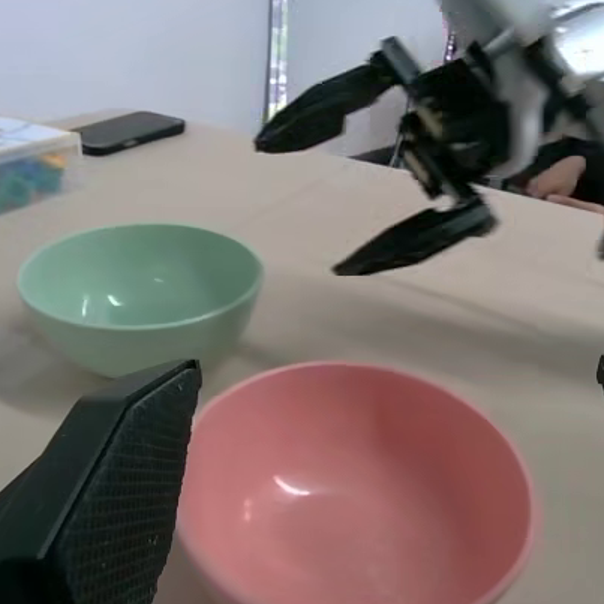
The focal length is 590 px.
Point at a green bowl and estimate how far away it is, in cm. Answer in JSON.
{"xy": [135, 288], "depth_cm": 40.0}
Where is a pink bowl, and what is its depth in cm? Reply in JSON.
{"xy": [354, 504], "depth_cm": 27.6}
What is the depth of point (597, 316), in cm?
46.2
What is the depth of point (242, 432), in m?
0.267
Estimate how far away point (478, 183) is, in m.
0.300
